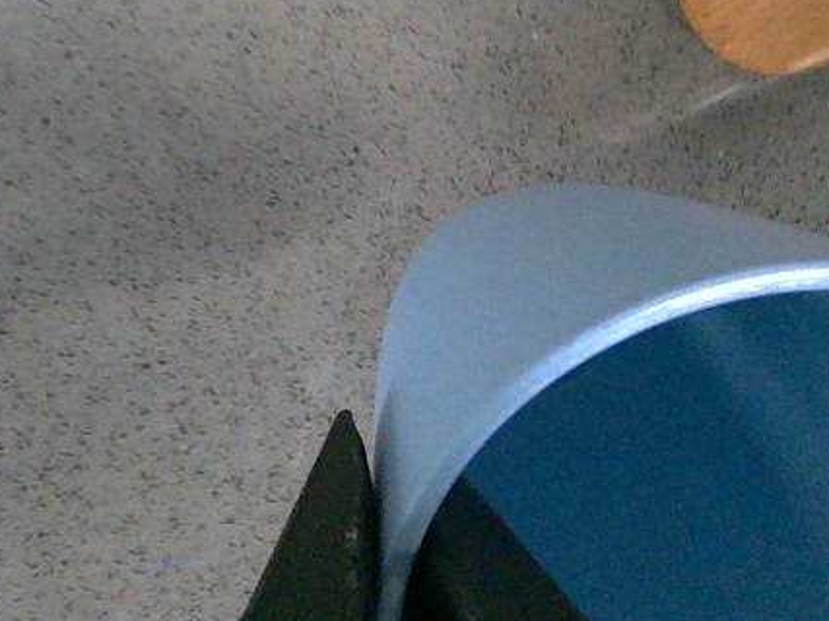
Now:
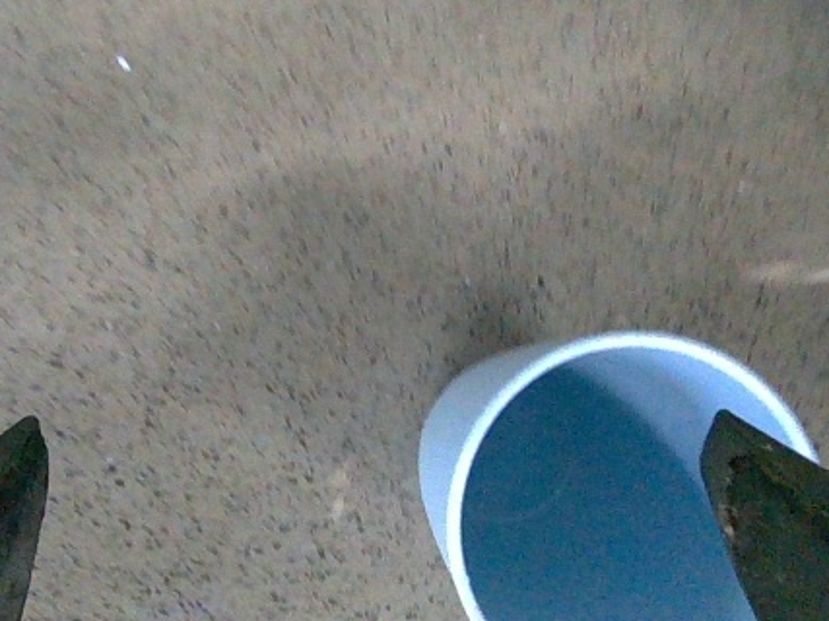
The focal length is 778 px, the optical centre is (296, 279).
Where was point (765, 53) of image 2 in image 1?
out of view
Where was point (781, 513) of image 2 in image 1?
on the gripper
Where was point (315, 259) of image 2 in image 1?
[139, 162]
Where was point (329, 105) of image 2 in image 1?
[133, 13]
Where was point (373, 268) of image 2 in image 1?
[196, 163]
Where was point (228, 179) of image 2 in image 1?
[45, 98]
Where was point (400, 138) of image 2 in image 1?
[207, 35]
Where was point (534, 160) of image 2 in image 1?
[337, 38]
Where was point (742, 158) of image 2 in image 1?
[532, 10]
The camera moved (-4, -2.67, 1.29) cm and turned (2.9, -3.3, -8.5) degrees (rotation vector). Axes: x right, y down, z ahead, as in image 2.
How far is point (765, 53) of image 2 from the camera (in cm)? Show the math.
Match in image 1: out of view, so can't triangulate
Depth ≈ 27.1 cm
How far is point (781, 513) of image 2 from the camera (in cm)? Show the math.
Match in image 1: it moves with the camera, so can't triangulate
Depth ≈ 8.5 cm
